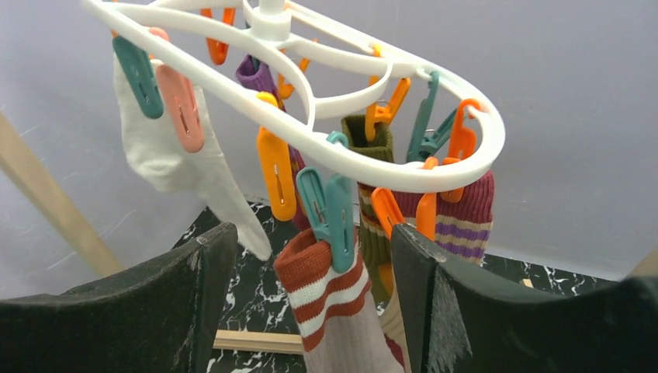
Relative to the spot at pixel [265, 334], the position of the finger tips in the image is higher.
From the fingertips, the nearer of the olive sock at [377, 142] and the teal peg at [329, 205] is the teal peg.
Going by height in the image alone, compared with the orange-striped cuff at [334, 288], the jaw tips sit higher.
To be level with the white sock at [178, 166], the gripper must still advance 5.7 inches.
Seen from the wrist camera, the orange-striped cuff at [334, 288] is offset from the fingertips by 0.4 inches to the right.
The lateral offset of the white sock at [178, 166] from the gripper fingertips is 5.4 inches to the left.
